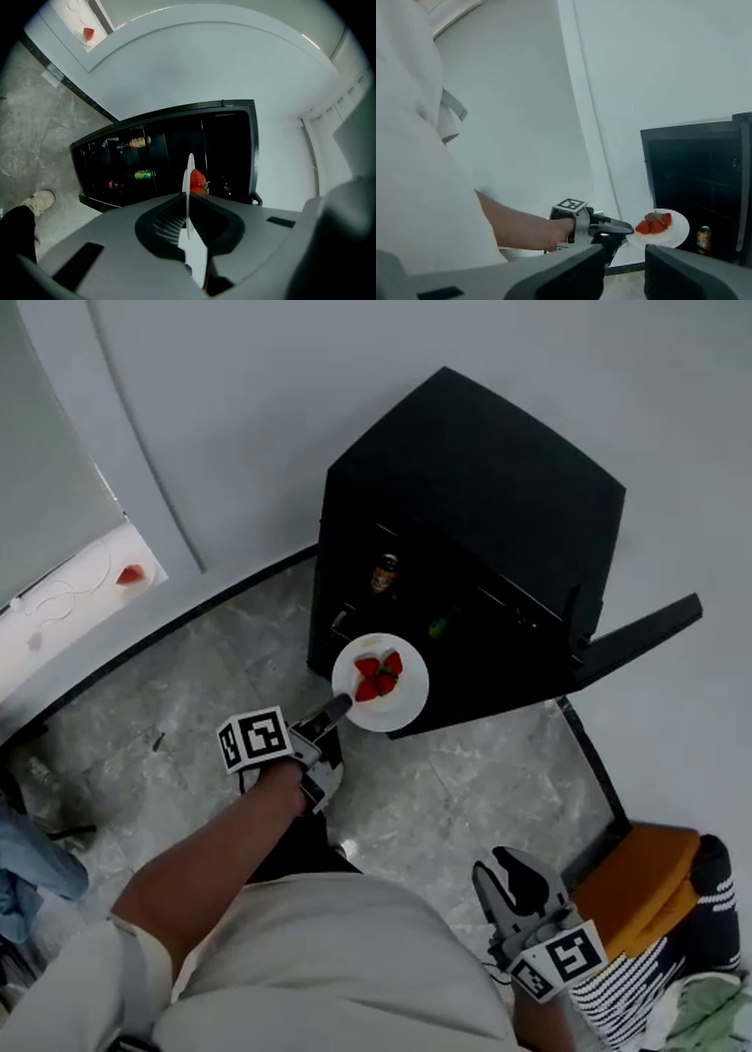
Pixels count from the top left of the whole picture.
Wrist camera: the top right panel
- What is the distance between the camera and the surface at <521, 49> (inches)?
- 49.8 inches
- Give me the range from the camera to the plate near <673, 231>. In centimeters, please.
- 29.6 centimeters
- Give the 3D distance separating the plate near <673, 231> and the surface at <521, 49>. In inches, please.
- 58.5 inches
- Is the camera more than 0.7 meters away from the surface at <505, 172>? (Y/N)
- Y
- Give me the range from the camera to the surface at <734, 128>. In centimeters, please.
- 18.9 centimeters
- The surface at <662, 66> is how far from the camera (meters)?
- 0.760 meters
